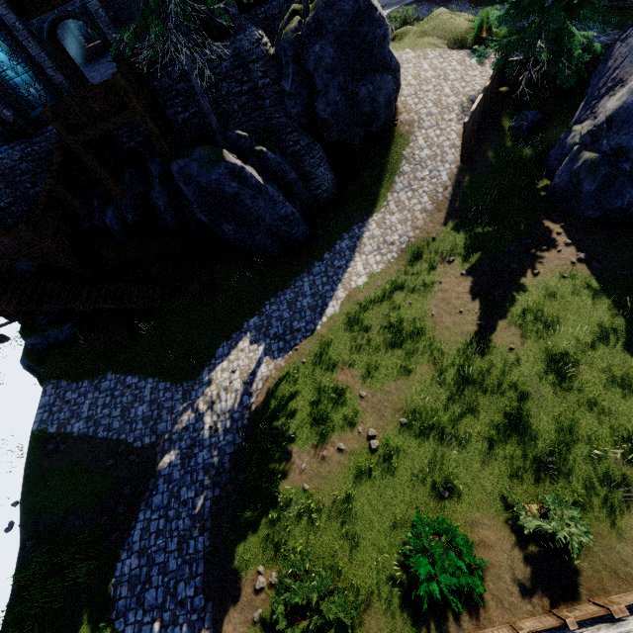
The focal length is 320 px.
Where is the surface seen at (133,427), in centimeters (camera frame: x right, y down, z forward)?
(-789, 478, 1361)

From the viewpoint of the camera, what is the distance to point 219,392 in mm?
13688

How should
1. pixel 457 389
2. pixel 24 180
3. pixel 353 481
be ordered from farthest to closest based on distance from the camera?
1. pixel 24 180
2. pixel 457 389
3. pixel 353 481

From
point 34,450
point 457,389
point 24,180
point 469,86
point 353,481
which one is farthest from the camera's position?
point 469,86

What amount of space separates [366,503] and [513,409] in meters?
5.45

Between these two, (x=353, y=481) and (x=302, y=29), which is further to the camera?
(x=302, y=29)

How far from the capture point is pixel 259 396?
13.0 m

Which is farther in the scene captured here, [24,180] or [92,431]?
[24,180]

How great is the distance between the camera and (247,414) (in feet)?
41.7

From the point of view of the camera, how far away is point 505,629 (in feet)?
24.3

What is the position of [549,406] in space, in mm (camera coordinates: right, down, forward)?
(7233, 2810, 9828)

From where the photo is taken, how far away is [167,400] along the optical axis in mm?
14094

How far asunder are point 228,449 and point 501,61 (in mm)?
21051

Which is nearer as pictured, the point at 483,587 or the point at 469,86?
the point at 483,587

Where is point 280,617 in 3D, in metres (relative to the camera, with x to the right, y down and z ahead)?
(-0.95, 7.89, 8.30)

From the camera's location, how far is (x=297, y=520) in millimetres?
10188

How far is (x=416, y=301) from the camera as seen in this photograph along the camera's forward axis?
44.2 ft

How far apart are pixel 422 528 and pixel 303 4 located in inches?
724

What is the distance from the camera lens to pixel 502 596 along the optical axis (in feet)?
26.2

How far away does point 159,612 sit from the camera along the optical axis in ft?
32.2

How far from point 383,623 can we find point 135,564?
829cm

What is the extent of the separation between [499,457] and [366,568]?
510 cm

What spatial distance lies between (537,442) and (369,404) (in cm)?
517
